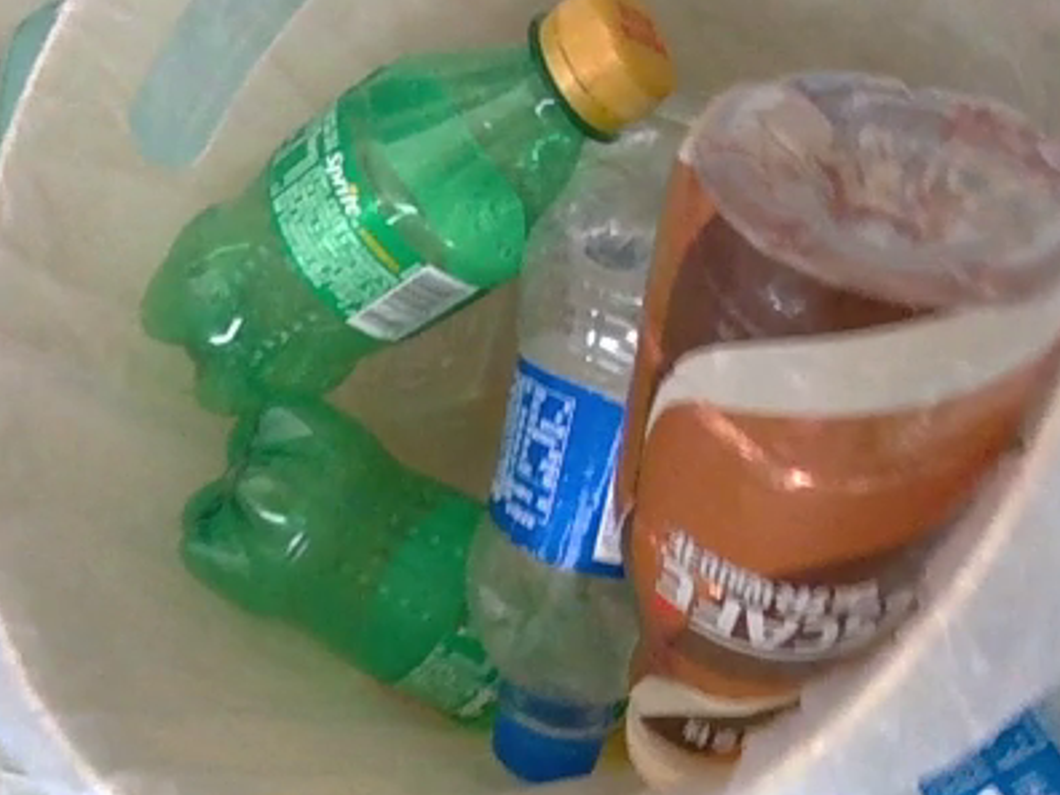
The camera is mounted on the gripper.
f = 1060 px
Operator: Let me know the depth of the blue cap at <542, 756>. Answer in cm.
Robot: Approx. 26.8 centimetres.
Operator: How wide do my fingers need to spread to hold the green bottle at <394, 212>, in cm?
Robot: Approx. 5.6 centimetres.
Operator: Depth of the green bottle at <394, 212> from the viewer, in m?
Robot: Approx. 0.240 metres.
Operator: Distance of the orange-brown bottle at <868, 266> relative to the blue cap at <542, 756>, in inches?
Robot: Approx. 6.8 inches.
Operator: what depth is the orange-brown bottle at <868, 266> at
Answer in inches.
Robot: Approx. 5.2 inches.
